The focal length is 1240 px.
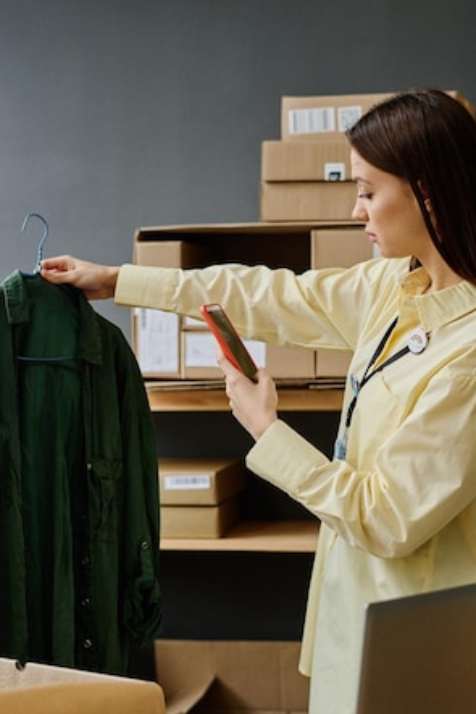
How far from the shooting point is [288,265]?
382cm

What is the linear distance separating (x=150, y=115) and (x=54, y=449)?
168 centimetres

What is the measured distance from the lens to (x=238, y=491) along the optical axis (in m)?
3.75

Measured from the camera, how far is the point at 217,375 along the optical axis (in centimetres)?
344

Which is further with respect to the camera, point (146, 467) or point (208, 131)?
point (208, 131)

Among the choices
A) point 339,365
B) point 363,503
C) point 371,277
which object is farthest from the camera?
point 339,365

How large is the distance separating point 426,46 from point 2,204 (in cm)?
143

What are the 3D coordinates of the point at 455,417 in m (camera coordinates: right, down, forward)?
(0.36, 0.10, 2.02)

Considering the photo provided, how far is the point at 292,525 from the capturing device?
12.3ft

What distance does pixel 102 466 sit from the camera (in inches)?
101

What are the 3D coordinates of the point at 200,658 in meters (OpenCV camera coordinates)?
(-0.11, 0.91, 3.73)

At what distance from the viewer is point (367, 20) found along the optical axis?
381 centimetres

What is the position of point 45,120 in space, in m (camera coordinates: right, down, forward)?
(-0.62, -0.76, 3.97)

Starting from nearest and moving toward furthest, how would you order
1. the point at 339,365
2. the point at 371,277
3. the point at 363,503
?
the point at 363,503 → the point at 371,277 → the point at 339,365

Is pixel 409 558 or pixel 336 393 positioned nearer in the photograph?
pixel 409 558

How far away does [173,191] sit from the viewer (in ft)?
12.8

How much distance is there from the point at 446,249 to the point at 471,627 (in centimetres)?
86

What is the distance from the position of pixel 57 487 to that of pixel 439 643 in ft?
4.16

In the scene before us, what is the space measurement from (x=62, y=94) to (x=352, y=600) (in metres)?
2.30

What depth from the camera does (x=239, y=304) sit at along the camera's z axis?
2.51 metres

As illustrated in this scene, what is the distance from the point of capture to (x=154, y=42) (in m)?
3.91

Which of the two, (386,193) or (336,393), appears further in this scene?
(336,393)

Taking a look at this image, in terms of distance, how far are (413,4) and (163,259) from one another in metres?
1.15
